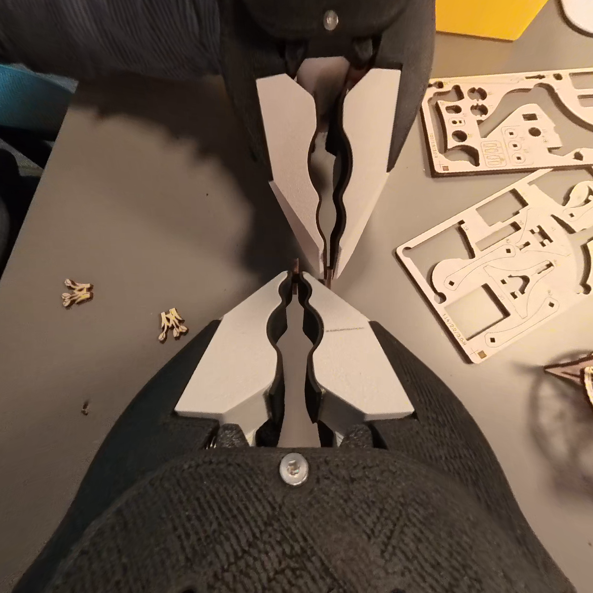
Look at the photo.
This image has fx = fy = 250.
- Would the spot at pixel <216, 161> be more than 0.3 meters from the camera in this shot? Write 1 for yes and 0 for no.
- 0
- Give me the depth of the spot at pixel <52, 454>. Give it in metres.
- approx. 0.156 meters
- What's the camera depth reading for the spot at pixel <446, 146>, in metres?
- approx. 0.191 meters
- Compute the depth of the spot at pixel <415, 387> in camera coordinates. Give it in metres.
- approx. 0.071 meters
